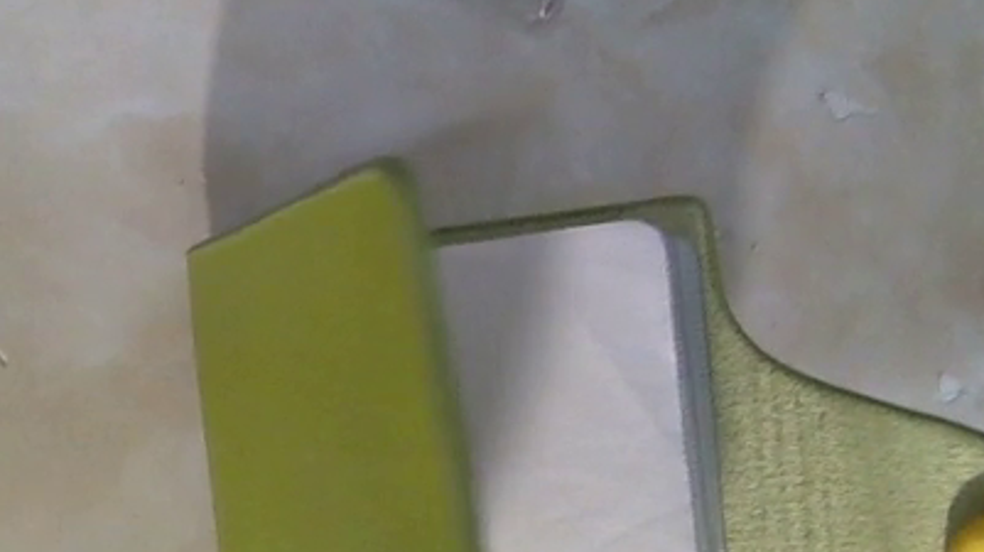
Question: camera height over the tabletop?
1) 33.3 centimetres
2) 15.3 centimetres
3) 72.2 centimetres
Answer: 2)

